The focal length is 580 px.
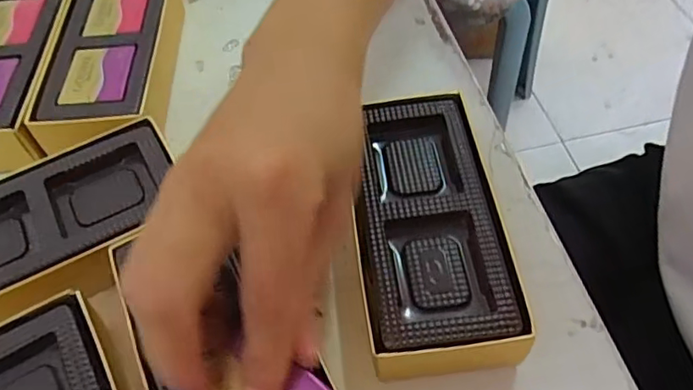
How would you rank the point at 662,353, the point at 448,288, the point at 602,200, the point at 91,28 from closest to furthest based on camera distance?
1. the point at 448,288
2. the point at 91,28
3. the point at 662,353
4. the point at 602,200

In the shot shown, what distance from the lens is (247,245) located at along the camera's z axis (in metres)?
0.162

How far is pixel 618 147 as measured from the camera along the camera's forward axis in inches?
48.23

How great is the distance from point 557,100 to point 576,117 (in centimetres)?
6.8

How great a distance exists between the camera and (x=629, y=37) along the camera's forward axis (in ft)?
4.430

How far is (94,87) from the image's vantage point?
0.272 m

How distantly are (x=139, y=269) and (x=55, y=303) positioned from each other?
7.1 cm

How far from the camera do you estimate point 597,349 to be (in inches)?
8.93

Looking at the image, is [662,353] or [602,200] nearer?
[662,353]

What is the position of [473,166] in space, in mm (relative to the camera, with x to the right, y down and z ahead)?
(55, -12, 252)

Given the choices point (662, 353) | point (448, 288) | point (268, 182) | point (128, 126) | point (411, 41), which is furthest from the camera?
point (662, 353)

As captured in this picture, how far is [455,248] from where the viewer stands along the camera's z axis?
0.225 metres

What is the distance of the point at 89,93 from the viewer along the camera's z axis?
269 millimetres

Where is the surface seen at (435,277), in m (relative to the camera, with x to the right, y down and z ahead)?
(0.033, 0.031, 0.219)

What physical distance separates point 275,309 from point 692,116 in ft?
0.768

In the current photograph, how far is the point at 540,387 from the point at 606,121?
1.153 meters

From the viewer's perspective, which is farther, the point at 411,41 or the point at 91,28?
the point at 411,41

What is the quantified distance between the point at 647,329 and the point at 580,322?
0.190 metres

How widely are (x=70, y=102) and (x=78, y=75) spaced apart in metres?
0.017

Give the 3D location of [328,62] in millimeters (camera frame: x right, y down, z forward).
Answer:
(-7, -48, 207)

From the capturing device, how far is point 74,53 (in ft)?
0.943

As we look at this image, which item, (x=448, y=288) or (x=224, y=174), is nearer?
(x=224, y=174)

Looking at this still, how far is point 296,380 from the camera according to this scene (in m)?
0.187
